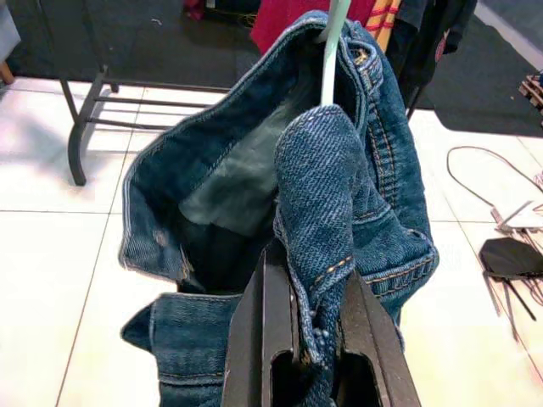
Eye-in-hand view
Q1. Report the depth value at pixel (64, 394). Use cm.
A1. 75.9 centimeters

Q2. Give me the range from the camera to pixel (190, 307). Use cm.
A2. 12.6 centimeters

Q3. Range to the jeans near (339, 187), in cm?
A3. 7.7 centimeters

